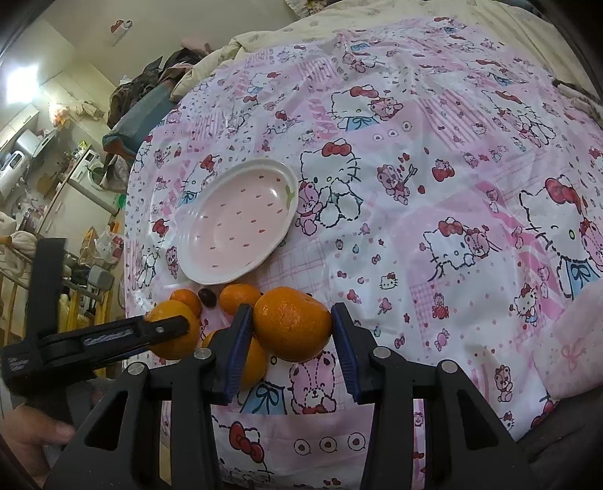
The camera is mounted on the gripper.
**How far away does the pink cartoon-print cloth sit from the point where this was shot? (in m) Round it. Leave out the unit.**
0.19

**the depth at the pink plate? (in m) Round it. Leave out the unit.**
0.33

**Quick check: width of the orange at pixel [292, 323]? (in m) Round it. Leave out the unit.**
0.04

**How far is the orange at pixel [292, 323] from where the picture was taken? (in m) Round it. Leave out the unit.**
0.11

